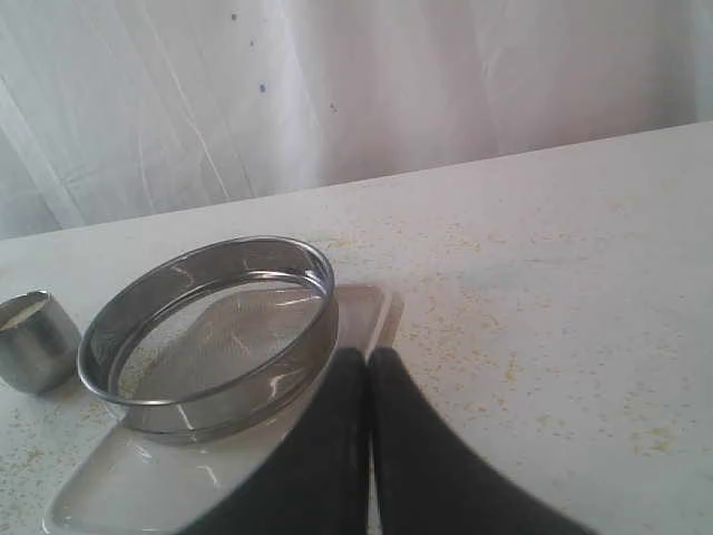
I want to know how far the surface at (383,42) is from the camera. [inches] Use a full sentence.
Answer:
The depth of the surface at (383,42) is 30.1 in.
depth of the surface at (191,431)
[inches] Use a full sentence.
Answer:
The depth of the surface at (191,431) is 15.0 in.
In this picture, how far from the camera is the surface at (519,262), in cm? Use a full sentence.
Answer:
The surface at (519,262) is at a depth of 49.1 cm.
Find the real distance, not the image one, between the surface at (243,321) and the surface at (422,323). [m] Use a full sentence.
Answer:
Taking depth into account, the surface at (243,321) and the surface at (422,323) are 0.172 m apart.
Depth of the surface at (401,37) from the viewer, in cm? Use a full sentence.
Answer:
The distance between the lens and the surface at (401,37) is 75.6 cm.
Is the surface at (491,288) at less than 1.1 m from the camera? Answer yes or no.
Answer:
yes
